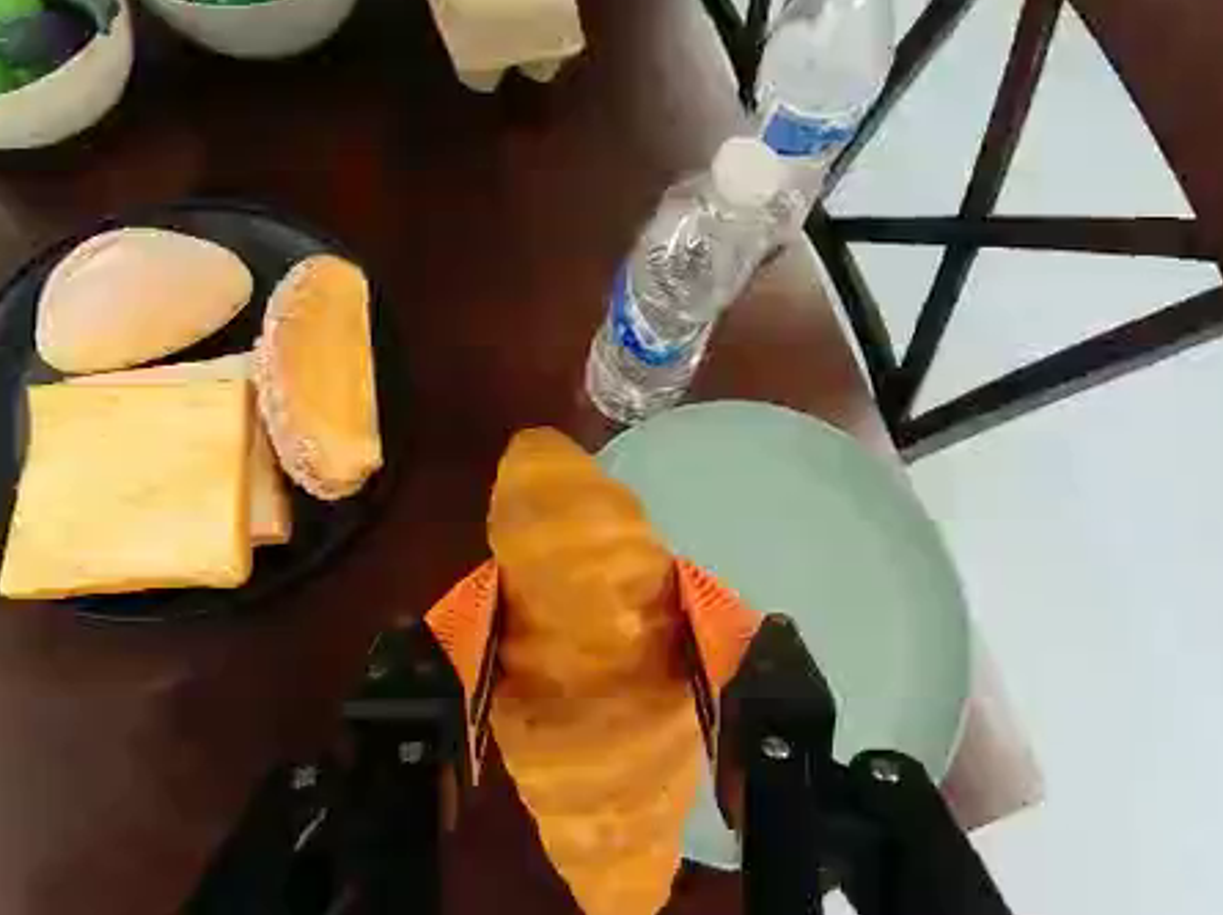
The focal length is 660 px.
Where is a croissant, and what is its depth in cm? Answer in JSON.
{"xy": [592, 685], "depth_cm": 16.7}
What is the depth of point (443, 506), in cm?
38.6
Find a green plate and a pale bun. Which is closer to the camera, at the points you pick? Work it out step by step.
Green plate: pixel (839, 572), depth: about 39.6 cm
Pale bun: pixel (144, 300), depth: about 35.3 cm
Compare the depths: 35.3 < 39.6
Answer: pale bun
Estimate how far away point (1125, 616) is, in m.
1.18
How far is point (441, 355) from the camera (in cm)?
41.5
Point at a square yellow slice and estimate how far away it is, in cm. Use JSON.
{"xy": [127, 490], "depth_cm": 32.8}
